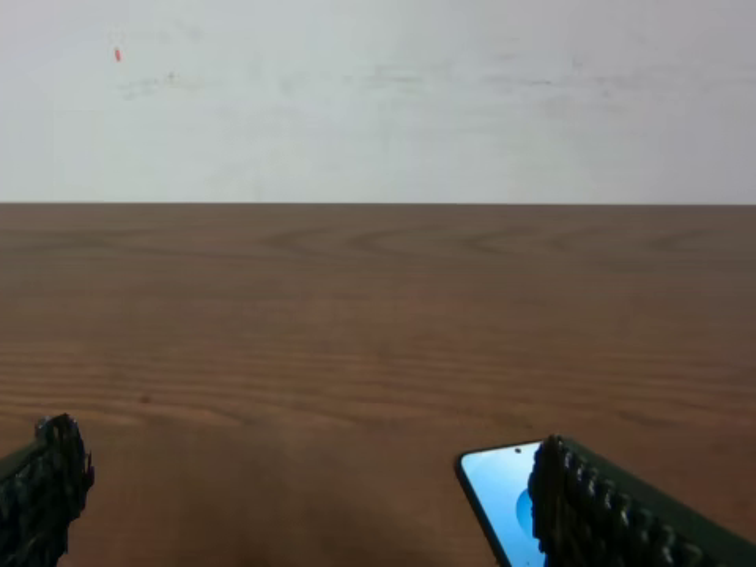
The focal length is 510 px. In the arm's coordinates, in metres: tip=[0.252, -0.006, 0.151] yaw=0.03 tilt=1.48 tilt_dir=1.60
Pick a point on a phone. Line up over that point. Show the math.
Phone: at (503, 489)
Where the gripper would land: below the picture
Offset right in the picture ≈ 0.104 m
Offset up in the picture ≈ 0.110 m
Picture right, in the arm's axes = (cos(yaw), sin(yaw)) = (cos(0.03), sin(0.03)) = (1.000, 0.030)
Picture up, in the arm's axes = (-sin(yaw), cos(yaw)) = (-0.030, 1.000)
Move = offset right × picture right + offset up × picture up = 0.104 × (1.000, 0.030) + 0.110 × (-0.030, 1.000) = (0.101, 0.113) m
Goal = tip + move = (0.252, -0.006) + (0.101, 0.113) = (0.353, 0.107) m
Distance to move = √(0.101² + 0.113²) = 0.152 m
Lined up before the move (within 0.02 m)? 0.152 ≥ 0.02, so no
